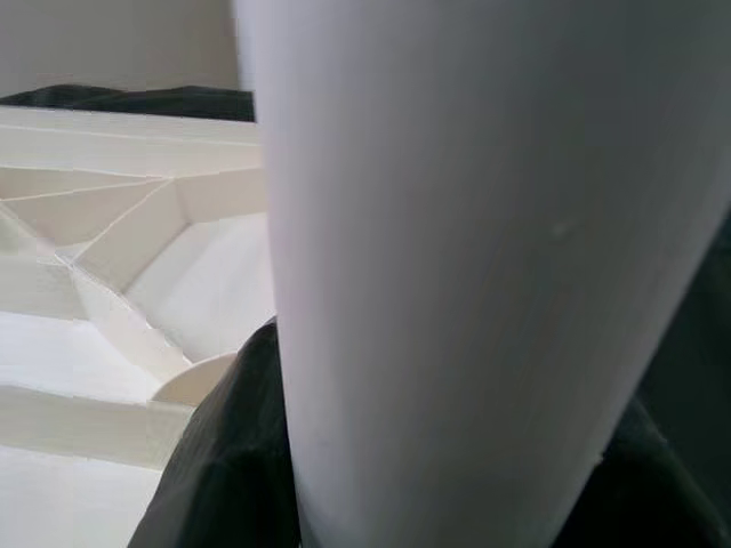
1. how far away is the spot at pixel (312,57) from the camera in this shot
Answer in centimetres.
4.3 cm
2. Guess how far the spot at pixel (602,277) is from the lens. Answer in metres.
0.048 m
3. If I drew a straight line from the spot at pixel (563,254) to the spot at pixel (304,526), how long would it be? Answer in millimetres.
49 mm
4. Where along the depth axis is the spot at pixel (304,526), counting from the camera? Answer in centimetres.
6.2 cm
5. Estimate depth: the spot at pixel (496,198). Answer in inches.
1.7 in
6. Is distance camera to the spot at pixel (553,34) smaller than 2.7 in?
yes
